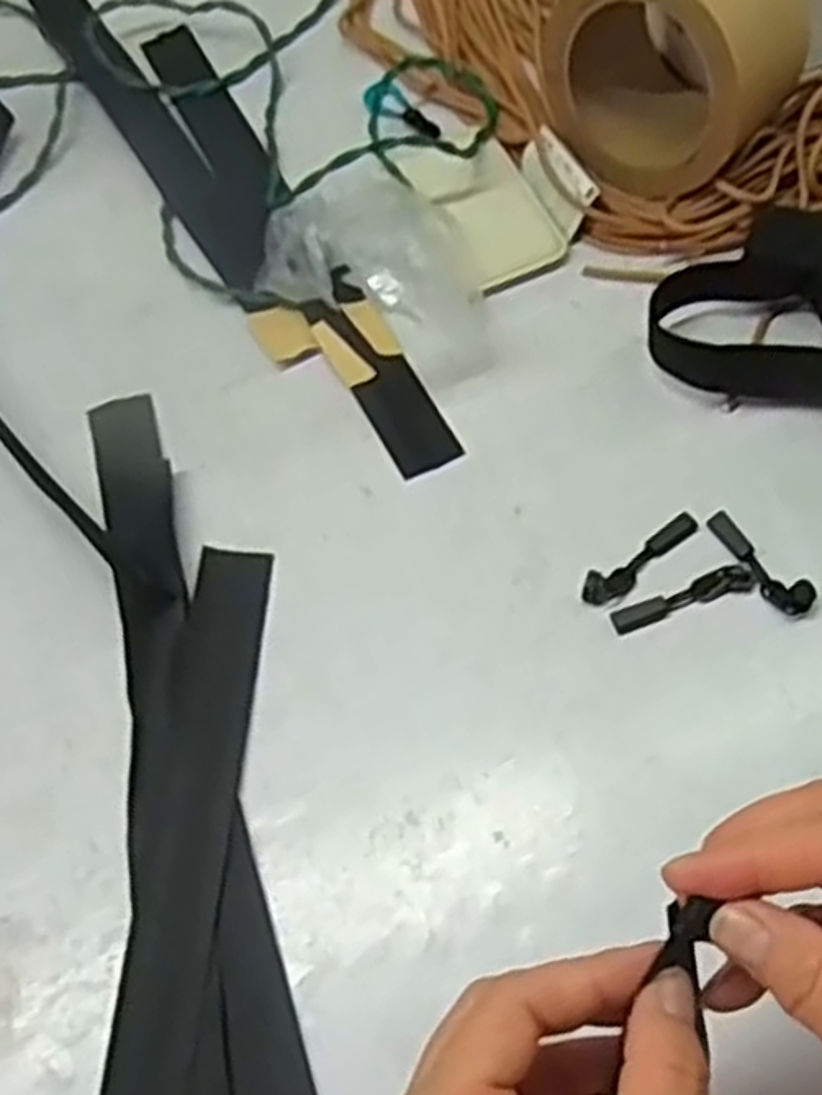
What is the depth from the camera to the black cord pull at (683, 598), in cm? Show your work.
Edge pixels: (610, 622), (752, 574)
Actual size parallel to the image plane ≈ 6.3 cm
Size in the image = √((752 − 610)² + (622 − 574)²) = 150 px
Focal length ≈ 1090 px
Depth = focal length × actual size / size in the image = 1090 × 6.3 / 150 = 45.8 cm
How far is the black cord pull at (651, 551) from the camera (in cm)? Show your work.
Edge pixels: (582, 600), (698, 525)
Actual size parallel to the image plane ≈ 5.9 cm
Size in the image = √((698 − 582)² + (600 − 525)²) = 138 px
Depth = focal length × actual size / size in the image = 1090 × 5.9 / 138 = 46.6 cm
